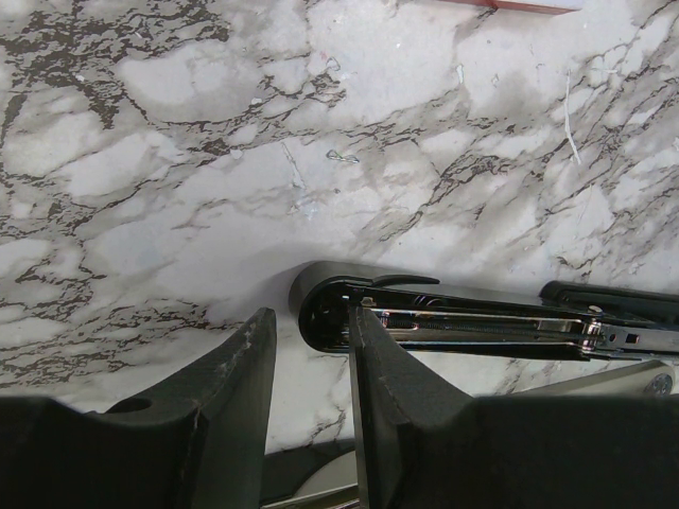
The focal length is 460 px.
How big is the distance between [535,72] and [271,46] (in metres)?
0.111

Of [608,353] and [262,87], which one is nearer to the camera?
[262,87]

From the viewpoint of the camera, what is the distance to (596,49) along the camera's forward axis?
0.648 ft

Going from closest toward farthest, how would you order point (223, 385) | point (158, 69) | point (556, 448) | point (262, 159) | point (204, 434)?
point (556, 448) < point (204, 434) < point (223, 385) < point (158, 69) < point (262, 159)

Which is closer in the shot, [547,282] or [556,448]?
[556,448]

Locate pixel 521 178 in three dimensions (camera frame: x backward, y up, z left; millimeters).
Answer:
(-201, 33, -80)

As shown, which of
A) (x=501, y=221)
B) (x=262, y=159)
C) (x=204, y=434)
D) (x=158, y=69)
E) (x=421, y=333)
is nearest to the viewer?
(x=204, y=434)

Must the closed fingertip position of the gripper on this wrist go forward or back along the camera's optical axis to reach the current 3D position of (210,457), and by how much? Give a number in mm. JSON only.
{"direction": "back", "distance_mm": 85}

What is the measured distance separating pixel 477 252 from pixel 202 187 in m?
0.121

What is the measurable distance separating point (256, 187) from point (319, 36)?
53mm

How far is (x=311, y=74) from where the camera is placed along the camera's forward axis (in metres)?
0.151

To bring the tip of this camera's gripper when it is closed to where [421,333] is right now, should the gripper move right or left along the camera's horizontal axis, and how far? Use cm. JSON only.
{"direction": "right", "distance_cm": 4.0}

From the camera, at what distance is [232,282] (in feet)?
0.527

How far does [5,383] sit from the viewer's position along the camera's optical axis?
14.0 cm

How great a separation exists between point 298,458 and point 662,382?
0.794 ft

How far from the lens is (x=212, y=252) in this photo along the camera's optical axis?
6.09 inches

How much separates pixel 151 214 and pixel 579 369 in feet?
0.796

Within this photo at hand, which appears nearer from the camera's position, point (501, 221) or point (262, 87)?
point (262, 87)

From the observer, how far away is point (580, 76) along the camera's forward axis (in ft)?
0.650

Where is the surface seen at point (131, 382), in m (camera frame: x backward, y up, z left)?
(-0.156, -0.044, 0.072)

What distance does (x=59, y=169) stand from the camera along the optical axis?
0.130m

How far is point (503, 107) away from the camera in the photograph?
186mm

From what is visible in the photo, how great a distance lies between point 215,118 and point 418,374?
0.330 ft

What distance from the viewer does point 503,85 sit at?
0.601ft

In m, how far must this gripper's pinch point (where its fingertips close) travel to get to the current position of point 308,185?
0.047

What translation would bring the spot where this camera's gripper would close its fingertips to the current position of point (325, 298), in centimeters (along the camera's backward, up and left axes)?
(-1.2, 0.5, -0.3)

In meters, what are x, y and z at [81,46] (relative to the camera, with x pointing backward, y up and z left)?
(-0.123, 0.056, 0.070)
